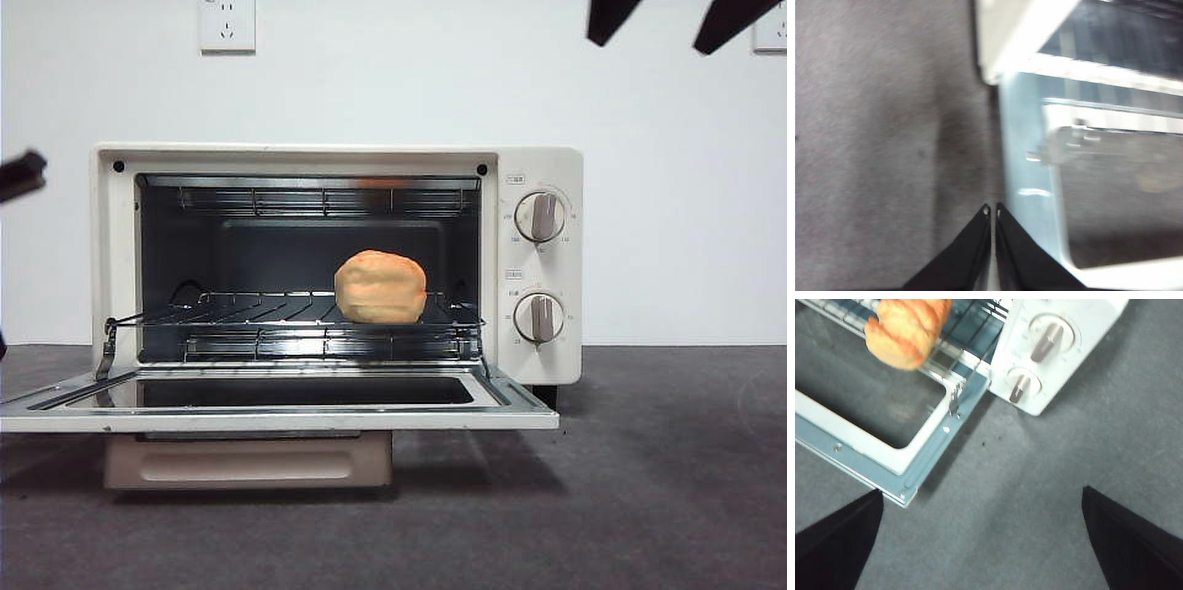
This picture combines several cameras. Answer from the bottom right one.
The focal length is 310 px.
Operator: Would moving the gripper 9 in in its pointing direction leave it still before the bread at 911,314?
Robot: No.
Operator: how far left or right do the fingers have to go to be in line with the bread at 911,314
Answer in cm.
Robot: 6.2 cm left.
